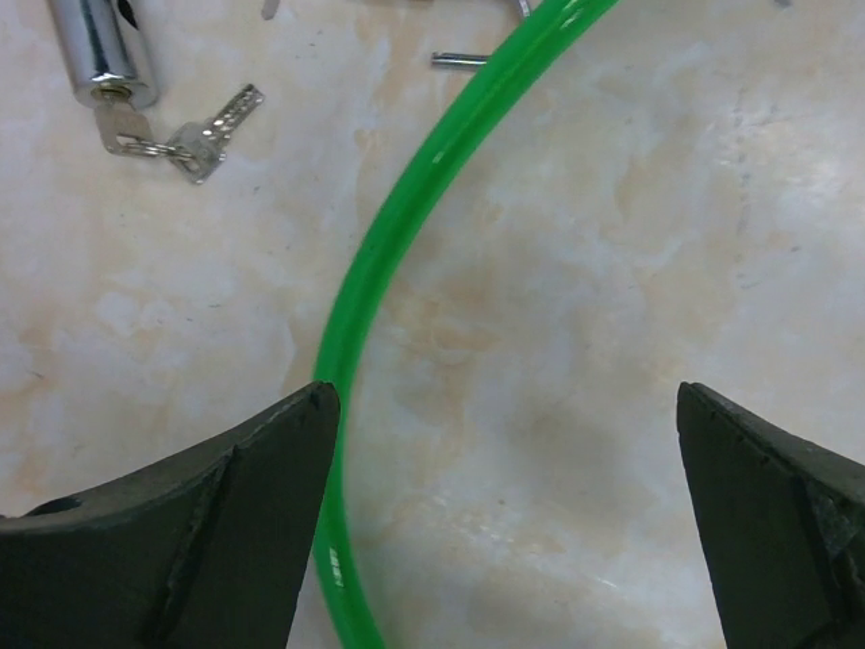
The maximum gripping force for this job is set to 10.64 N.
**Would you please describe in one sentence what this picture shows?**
The picture shows a mottled beige surface with a curved green tube across it, a shiny metal cylinder with keys at the upper left, some metal parts along the top edge, and two dark gripper jaws in the foreground.

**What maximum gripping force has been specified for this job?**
10.64 N

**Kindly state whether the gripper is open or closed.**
The gripper is open.

**Does the end effector need a leftward or rightward shift to align with the chrome lock cylinder at 100,47?**
Left

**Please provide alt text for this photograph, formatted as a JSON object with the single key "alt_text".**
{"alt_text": "A curved green tube and a shiny metal cylinder with keys on a mottled beige surface, seen between two dark gripper jaws."}

